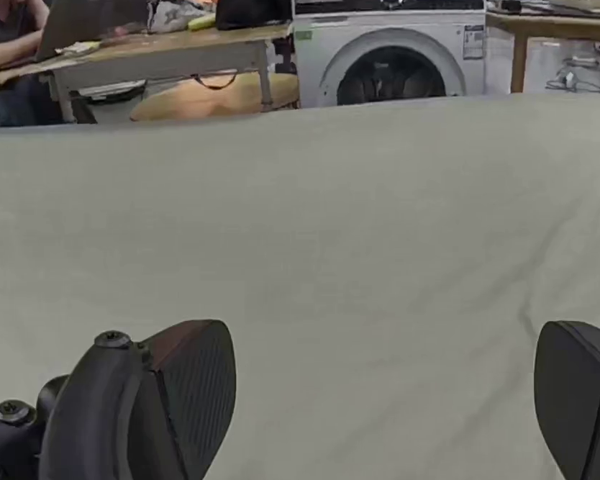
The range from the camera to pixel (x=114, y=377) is 3.2 inches.
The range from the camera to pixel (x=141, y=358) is 3.6 inches.
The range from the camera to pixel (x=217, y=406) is 4.5 inches.
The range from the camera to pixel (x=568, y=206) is 16.6 inches.
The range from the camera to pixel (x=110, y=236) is 19.8 inches.
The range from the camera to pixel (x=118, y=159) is 29.0 inches.
